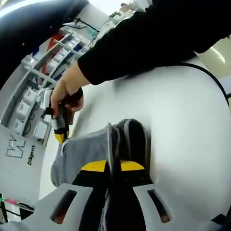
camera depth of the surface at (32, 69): 164.2 cm
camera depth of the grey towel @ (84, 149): 18.5 cm
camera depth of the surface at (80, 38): 340.3 cm
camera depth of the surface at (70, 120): 33.8 cm
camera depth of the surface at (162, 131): 12.0 cm
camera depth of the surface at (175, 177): 8.1 cm
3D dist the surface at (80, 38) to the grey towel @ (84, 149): 498.3 cm
